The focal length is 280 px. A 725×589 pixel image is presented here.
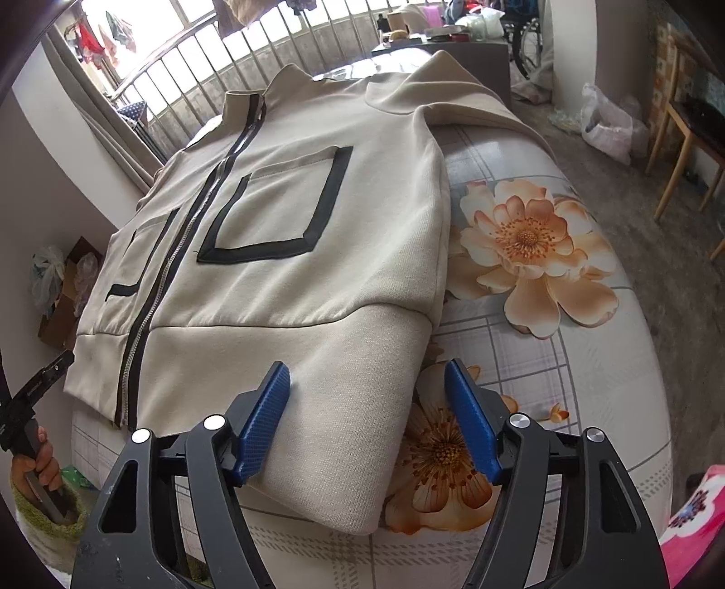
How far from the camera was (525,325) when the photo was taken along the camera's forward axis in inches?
4.87

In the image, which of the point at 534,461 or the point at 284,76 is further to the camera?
the point at 284,76

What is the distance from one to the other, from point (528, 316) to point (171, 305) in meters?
0.24

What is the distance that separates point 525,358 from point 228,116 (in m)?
0.55

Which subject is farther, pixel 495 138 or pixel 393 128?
pixel 393 128

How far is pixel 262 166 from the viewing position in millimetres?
263

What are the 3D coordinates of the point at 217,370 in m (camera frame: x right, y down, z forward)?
(-0.093, 0.044, 0.150)

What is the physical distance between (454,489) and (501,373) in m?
0.06

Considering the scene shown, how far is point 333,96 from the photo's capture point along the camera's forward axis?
342 millimetres

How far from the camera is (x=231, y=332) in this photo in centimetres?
15.6

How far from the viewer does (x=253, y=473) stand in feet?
0.22

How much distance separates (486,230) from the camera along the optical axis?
156 mm

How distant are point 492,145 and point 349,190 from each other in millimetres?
127

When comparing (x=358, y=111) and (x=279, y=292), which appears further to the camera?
(x=358, y=111)

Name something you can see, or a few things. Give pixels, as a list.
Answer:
- wooden chair (683, 150)

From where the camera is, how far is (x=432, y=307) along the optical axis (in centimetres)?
11.6

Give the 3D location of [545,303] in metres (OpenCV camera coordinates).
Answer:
(0.091, 0.003, 0.125)

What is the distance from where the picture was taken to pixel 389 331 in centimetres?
10.7
